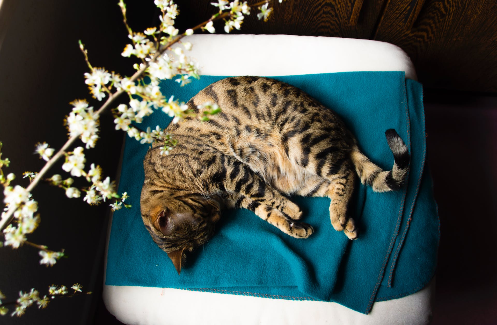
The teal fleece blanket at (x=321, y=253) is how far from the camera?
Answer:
roughly 542 millimetres
